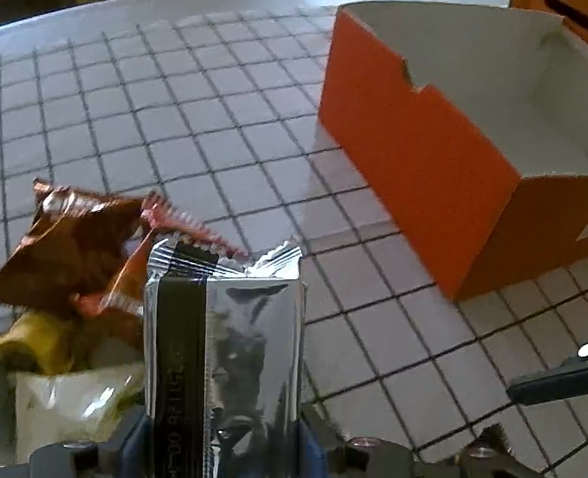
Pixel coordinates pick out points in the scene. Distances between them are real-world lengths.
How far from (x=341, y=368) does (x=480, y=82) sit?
33.3cm

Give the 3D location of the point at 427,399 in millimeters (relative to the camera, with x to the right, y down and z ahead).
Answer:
(78, 89, 288)

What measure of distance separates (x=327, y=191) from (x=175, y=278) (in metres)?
0.260

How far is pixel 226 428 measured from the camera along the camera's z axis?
0.126m

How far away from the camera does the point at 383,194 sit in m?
0.385

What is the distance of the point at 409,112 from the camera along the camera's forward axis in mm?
330

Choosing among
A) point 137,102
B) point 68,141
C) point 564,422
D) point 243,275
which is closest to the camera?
point 243,275

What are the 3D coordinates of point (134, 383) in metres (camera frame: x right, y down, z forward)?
(-0.071, 0.064, 0.225)

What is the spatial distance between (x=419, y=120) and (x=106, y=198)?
0.195 metres

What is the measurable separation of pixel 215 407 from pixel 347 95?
1.025 feet

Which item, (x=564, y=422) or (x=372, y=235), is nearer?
(x=564, y=422)

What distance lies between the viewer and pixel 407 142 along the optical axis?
1.115 feet

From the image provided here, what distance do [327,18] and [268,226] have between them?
34.4 cm

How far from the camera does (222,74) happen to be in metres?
0.477

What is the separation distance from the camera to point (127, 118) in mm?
416

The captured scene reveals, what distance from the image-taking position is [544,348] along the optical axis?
323mm

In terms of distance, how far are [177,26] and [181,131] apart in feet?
0.635

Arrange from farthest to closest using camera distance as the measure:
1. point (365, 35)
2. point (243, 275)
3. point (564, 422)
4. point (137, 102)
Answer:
1. point (137, 102)
2. point (365, 35)
3. point (564, 422)
4. point (243, 275)

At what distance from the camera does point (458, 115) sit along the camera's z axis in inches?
11.32

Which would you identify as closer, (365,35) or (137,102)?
(365,35)

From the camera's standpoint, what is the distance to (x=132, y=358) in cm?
26.7

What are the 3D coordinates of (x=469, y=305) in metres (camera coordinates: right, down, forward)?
(0.117, 0.042, 0.337)

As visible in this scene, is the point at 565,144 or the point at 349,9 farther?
the point at 565,144
